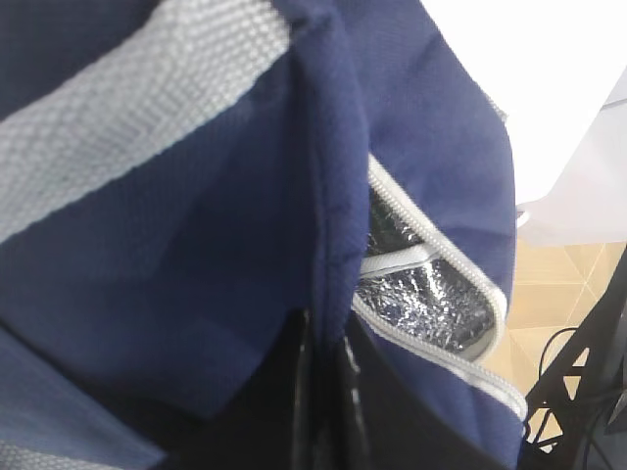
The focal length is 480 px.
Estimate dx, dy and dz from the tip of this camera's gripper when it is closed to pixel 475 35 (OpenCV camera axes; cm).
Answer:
(13.6, -19.3, 29.6)

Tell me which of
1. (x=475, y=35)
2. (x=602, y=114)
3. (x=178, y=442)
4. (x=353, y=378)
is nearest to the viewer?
(x=353, y=378)

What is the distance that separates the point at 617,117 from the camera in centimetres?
93.8

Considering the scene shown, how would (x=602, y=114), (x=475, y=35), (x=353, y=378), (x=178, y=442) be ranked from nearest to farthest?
(x=353, y=378) < (x=178, y=442) < (x=475, y=35) < (x=602, y=114)

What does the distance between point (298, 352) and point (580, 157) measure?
116.0 cm

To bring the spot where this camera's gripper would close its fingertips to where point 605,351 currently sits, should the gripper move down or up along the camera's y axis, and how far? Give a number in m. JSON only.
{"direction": "down", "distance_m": 0.102}

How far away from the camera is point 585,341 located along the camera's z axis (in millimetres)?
524

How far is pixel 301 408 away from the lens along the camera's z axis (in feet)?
0.25

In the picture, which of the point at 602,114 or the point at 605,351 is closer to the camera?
the point at 605,351

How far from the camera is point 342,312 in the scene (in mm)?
106

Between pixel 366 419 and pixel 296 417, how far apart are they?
0.42 inches

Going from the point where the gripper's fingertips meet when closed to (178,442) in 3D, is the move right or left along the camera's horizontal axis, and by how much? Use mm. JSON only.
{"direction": "left", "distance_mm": 40}

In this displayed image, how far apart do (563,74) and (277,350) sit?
0.49m

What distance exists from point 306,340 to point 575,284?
1831 mm

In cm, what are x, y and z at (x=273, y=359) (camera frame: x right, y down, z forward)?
(-0.8, 2.7, 9.1)

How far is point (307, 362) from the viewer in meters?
0.09

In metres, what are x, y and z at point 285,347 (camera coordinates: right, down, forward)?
(-0.006, 0.025, 0.096)

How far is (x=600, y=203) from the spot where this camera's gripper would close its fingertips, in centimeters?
124.9

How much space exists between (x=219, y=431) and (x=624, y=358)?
1.861 feet

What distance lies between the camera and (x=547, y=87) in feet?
1.53

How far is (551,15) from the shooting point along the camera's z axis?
480 mm

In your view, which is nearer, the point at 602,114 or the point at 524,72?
the point at 524,72

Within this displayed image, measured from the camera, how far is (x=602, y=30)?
1.724ft

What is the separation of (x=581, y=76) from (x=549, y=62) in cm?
5.2

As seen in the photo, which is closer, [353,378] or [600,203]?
[353,378]

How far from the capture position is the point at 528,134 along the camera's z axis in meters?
0.44

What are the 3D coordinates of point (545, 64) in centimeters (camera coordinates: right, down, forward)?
(22.3, -15.0, 46.8)
